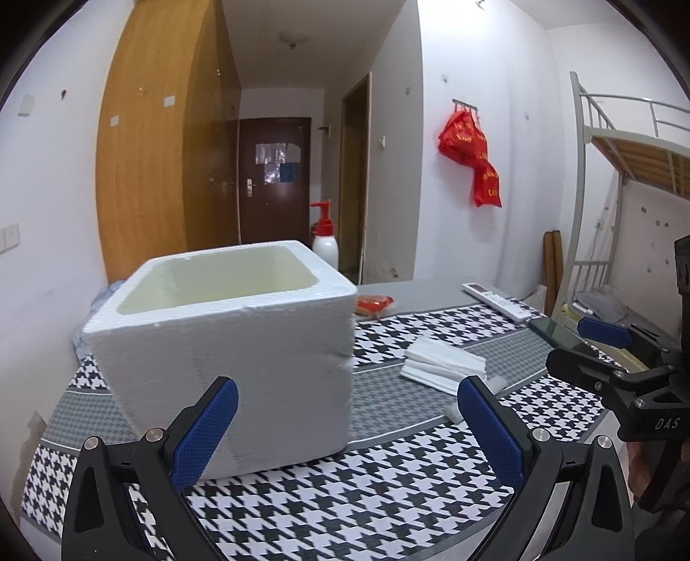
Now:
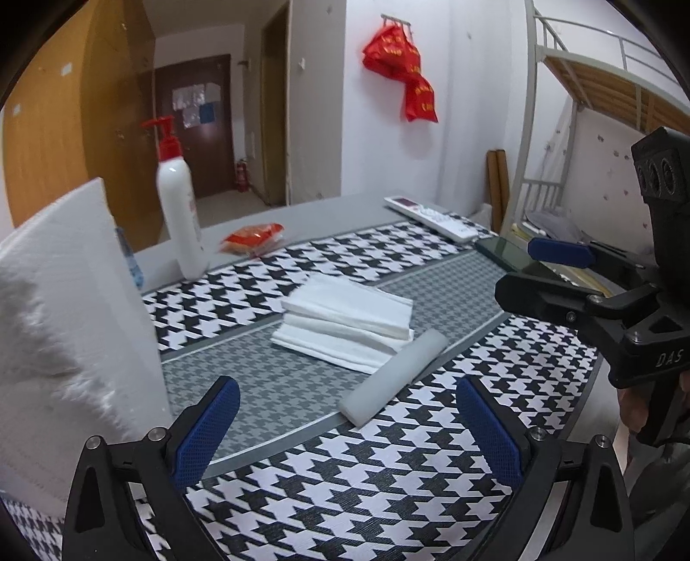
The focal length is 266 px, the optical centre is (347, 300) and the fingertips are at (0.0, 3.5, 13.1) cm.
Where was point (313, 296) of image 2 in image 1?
[424, 350]
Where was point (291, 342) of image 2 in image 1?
[414, 375]
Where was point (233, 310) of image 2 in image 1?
[366, 352]
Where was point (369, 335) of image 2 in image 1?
[461, 375]
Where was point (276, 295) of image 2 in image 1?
[395, 347]
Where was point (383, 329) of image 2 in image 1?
[470, 372]
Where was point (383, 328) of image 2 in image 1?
[470, 371]
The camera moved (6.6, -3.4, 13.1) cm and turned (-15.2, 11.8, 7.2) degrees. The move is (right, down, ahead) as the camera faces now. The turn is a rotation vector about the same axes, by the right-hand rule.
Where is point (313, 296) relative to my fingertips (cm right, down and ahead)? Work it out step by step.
Same point in image 1: (424, 350)
Lens distortion: too large to triangulate
Estimated depth ≈ 25.1 cm
Right of the camera = (x − centre x) × depth / focal length = (313 − 347) × 25.1 / 266 = -3.2 cm
Down from the camera = (y − centre y) × depth / focal length = (296 − 300) × 25.1 / 266 = -0.4 cm
From the fingertips = (right, down, depth) − fingertips = (-3.2, -0.4, 25.1) − (0.0, 3.5, 13.1) = (-3.2, -3.9, 12.0) cm
Between the fingers? no
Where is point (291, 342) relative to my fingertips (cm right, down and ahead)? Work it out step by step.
Same point in image 1: (414, 375)
Lens distortion: too large to triangulate
Estimated depth ≈ 20.8 cm
Right of the camera = (x − centre x) × depth / focal length = (291 − 347) × 20.8 / 266 = -4.4 cm
Down from the camera = (y − centre y) × depth / focal length = (342 − 300) × 20.8 / 266 = 3.3 cm
From the fingertips = (right, down, depth) − fingertips = (-4.4, 3.3, 20.8) − (0.0, 3.5, 13.1) = (-4.4, -0.2, 7.7) cm
Between the fingers? no
